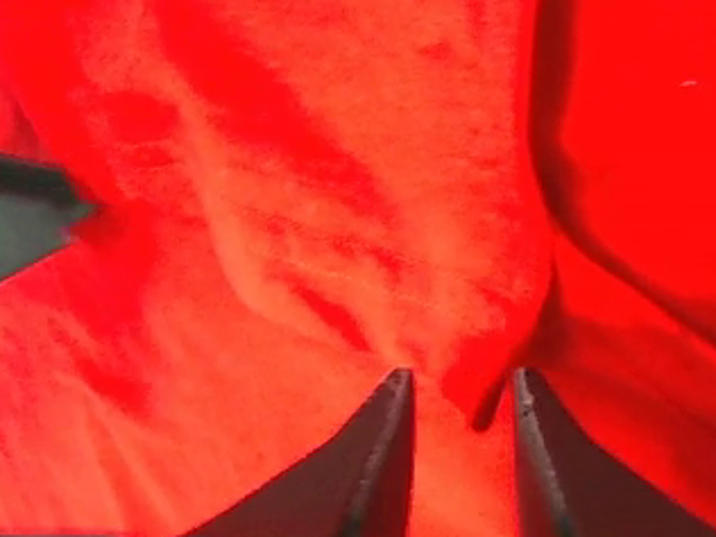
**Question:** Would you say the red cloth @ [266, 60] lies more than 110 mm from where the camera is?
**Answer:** Yep

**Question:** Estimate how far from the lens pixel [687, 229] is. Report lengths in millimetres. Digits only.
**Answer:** 126

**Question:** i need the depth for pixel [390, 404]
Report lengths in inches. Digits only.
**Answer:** 5.0

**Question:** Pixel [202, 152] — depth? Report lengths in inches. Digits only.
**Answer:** 7.7

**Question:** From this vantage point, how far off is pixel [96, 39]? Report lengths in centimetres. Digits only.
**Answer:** 21.3

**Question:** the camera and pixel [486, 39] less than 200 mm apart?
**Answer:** Yep

